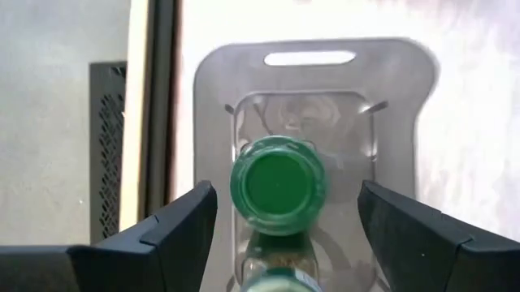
The gripper tips — how far from the green-lidded jar located at (277,186) (cm)?
0.9
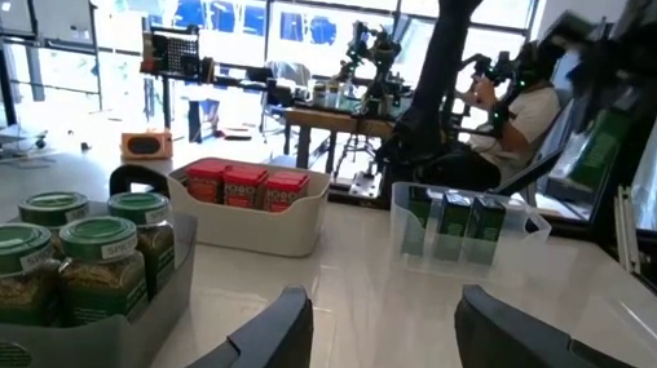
The gripper tips — how far from the jars located at (62,257) (cm)?
27.8
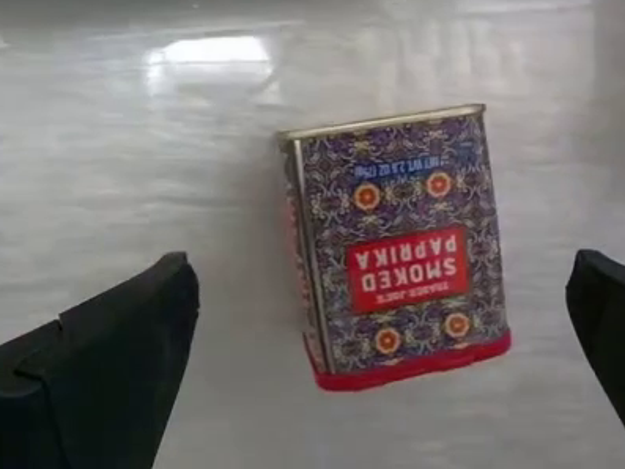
The gripper tips — how far from the red-topped smoked paprika tin located at (402,246) (cm)?
4.9
